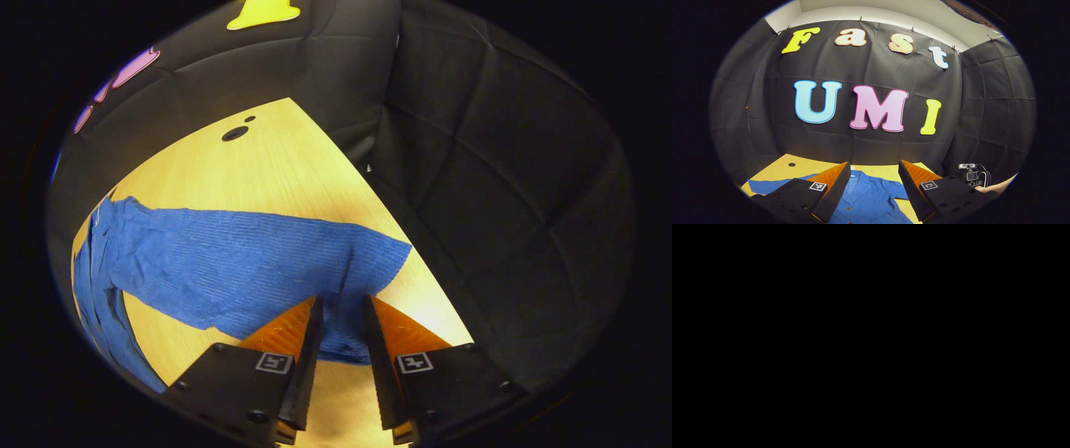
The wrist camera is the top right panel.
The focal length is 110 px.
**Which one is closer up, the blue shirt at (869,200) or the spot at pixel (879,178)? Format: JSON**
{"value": "blue shirt at (869,200)"}

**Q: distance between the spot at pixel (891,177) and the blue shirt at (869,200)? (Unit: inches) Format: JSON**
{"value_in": 10.3}

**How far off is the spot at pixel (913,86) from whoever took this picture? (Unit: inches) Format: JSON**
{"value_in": 29.5}

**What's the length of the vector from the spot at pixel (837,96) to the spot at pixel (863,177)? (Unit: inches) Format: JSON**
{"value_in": 22.4}

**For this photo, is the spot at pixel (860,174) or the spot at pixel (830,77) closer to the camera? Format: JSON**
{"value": "spot at pixel (860,174)"}

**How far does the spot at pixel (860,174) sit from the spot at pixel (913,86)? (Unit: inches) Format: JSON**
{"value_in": 29.7}

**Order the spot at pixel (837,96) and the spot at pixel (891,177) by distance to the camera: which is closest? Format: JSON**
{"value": "spot at pixel (891,177)"}

